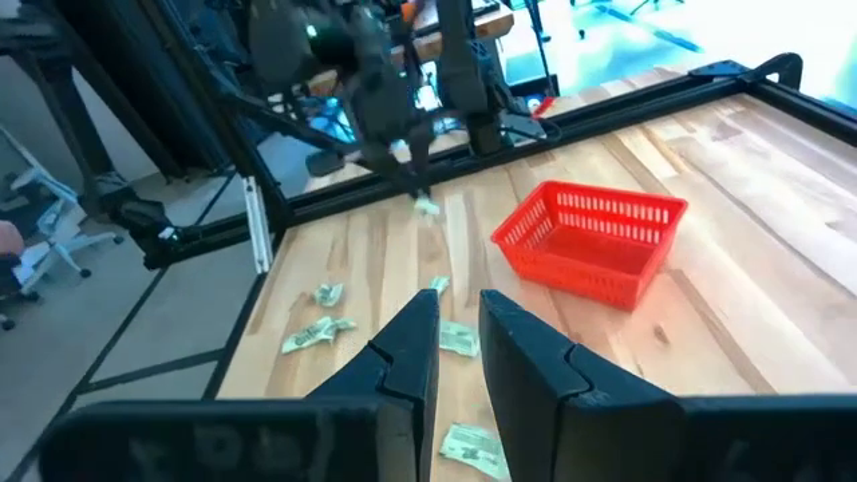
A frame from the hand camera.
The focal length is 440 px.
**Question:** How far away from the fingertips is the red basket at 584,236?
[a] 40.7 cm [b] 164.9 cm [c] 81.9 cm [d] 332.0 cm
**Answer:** [a]

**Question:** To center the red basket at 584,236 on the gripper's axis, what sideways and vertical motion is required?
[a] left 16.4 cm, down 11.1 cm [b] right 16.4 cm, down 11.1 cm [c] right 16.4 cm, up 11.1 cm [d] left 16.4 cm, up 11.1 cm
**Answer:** [b]

